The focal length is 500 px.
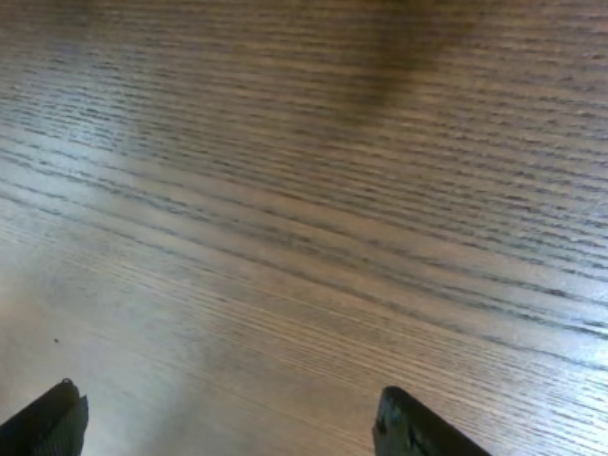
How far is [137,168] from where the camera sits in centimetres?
15.9

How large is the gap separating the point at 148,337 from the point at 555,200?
16.4 centimetres

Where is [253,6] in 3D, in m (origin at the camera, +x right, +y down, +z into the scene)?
(-0.012, -0.052, 0.116)

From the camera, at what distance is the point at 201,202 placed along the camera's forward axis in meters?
0.16

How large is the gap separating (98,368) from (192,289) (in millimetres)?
107

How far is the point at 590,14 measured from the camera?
0.316ft

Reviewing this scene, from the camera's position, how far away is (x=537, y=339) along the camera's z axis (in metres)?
0.14

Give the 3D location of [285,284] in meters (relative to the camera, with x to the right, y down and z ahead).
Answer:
(-0.006, 0.018, 0.161)

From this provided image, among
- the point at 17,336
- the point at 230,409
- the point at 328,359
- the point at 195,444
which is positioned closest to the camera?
the point at 328,359

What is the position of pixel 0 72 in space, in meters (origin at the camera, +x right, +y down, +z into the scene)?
(-0.106, -0.055, 0.160)

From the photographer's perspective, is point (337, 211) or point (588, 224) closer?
point (588, 224)

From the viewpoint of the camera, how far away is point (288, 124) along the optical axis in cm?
13.0

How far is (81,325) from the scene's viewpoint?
0.23m

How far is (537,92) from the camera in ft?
0.35

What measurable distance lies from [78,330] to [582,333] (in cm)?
20.9

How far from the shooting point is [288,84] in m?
0.12

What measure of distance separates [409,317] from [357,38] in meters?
0.08

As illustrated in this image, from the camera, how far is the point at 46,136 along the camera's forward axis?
168 mm

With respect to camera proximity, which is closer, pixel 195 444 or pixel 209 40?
pixel 209 40

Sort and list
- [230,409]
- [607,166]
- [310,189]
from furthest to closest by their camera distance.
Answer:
[230,409] → [310,189] → [607,166]

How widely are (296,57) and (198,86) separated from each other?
0.100 ft

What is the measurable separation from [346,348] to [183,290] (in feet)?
0.21

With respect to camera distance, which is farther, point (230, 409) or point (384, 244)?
point (230, 409)
